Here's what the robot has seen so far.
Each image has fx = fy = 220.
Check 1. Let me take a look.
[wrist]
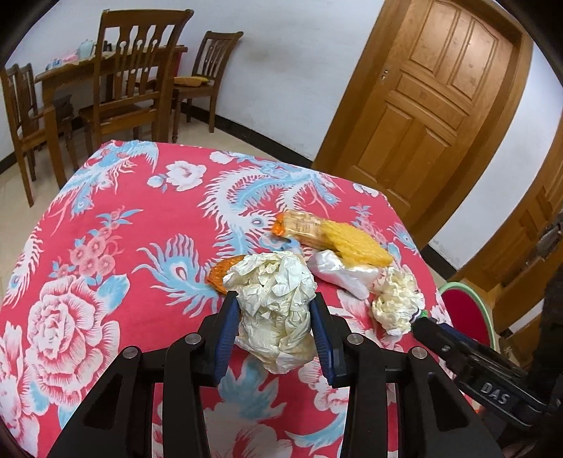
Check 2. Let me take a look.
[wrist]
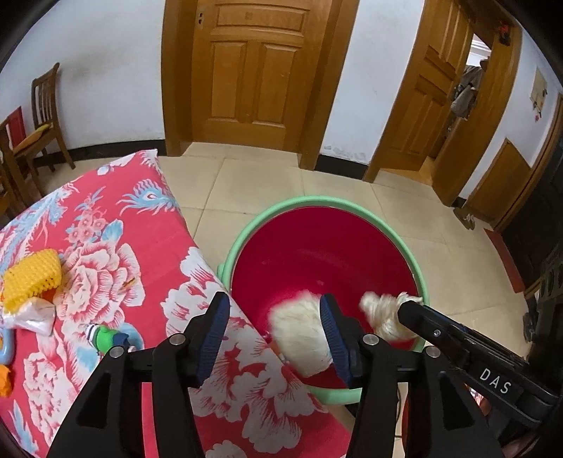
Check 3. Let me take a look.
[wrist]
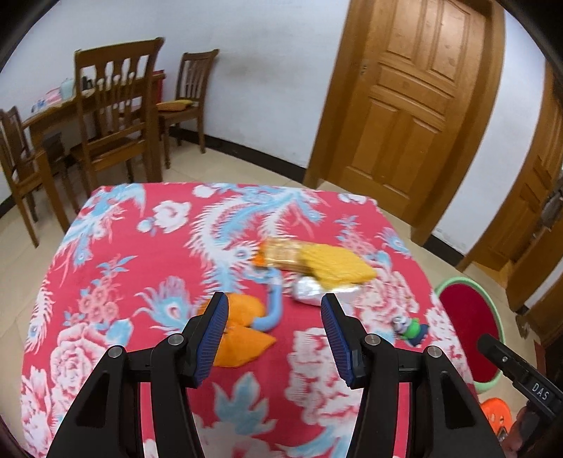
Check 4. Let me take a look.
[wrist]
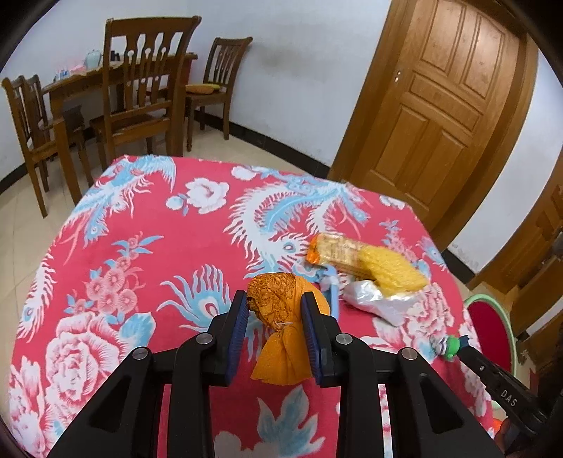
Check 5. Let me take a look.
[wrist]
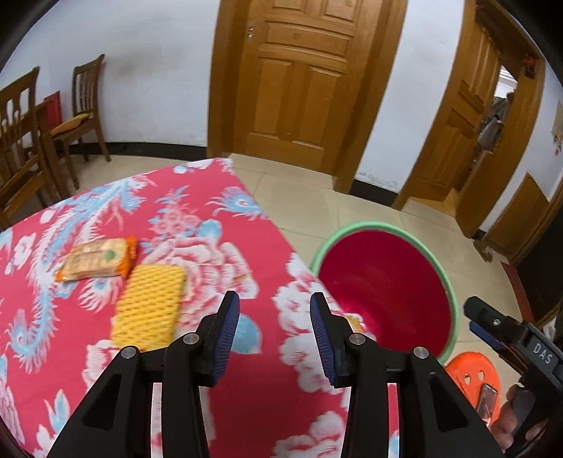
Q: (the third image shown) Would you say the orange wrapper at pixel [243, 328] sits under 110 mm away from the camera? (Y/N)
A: N
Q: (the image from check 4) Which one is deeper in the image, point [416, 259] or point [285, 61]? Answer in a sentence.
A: Point [285, 61] is deeper.
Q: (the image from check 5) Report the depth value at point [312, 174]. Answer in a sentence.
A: It's 1494 mm away.
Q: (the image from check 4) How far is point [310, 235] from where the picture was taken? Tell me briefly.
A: Around 256 mm.
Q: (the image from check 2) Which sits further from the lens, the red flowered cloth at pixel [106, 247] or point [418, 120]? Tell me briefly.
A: Probably point [418, 120].
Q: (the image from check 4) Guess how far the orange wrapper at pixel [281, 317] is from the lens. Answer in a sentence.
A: I'd estimate 114 mm.
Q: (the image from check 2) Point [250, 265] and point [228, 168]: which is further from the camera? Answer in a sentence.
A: Point [228, 168], it's more distant.
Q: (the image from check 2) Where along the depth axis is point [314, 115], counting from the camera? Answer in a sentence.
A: I'd estimate 1069 mm.
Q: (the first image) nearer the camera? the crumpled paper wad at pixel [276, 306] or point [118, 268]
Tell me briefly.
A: The crumpled paper wad at pixel [276, 306].
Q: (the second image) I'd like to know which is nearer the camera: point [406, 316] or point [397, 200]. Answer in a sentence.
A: Point [406, 316] is nearer.
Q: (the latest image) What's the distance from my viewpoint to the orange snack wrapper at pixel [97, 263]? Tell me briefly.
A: Approximately 162 mm.
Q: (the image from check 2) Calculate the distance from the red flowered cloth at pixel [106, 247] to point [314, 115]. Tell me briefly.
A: Around 1211 mm, point to point.
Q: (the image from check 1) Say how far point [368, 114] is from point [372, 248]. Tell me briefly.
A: 1443 mm
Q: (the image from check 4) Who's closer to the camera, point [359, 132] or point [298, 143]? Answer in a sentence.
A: The closer one is point [359, 132].
